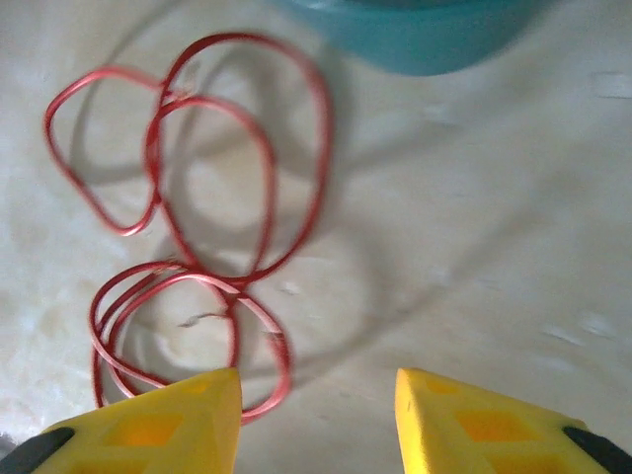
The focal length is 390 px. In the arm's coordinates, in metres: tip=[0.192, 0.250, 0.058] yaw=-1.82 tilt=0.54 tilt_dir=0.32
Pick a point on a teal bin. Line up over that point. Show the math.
Teal bin: at (409, 37)
Spot straight below the gripper: (359, 339)
Error right in the image: about 0.018 m
Error up in the image: about 0.104 m
Image right, in the arm's axes = (cos(yaw), sin(yaw)) = (cos(-1.82), sin(-1.82)) = (-0.247, -0.969)
Image up, in the arm's axes = (-sin(yaw), cos(yaw)) = (0.969, -0.247)
Move = error right * image right + error up * image up = 0.018 * (-0.247, -0.969) + 0.104 * (0.969, -0.247) = (0.096, -0.043) m
New position = tip + move = (0.192, 0.250) + (0.096, -0.043) = (0.288, 0.207) m
Distance to move = sqrt(0.096^2 + (-0.043)^2) = 0.105 m
Lined up already (within 0.02 m)? 0.105 >= 0.02, so no
